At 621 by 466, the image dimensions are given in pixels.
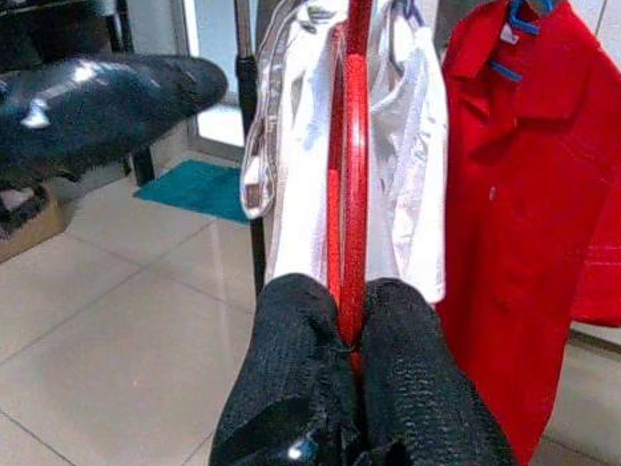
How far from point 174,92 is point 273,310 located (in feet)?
0.34

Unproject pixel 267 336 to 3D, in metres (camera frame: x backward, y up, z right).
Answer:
(-0.076, -0.015, -0.006)

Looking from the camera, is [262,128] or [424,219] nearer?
[424,219]

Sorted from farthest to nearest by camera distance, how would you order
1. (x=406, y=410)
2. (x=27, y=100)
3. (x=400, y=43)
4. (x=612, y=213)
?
1. (x=400, y=43)
2. (x=612, y=213)
3. (x=27, y=100)
4. (x=406, y=410)

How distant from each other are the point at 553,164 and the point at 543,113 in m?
0.05

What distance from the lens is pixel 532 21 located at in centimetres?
56.5

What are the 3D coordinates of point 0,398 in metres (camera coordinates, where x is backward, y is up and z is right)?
(-1.141, -0.362, -0.677)

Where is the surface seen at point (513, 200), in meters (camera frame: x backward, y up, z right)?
(-0.595, 0.035, 0.222)

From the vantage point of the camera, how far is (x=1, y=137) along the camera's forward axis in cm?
14.9

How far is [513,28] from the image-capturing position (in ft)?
1.90

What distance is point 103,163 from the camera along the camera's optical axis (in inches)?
6.28

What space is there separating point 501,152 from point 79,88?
0.54 metres

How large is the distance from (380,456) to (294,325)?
2.3 cm

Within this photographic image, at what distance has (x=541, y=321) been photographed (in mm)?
578

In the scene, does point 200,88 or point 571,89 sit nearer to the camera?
point 200,88

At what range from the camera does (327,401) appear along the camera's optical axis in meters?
0.06

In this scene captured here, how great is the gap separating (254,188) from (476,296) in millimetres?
342

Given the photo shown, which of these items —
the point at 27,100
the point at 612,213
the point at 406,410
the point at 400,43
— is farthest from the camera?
the point at 400,43

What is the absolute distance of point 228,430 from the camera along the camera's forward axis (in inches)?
2.48

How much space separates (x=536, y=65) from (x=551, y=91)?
33 mm

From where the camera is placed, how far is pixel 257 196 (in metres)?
0.79

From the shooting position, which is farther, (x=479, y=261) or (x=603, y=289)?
(x=479, y=261)

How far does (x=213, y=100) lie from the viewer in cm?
17.9
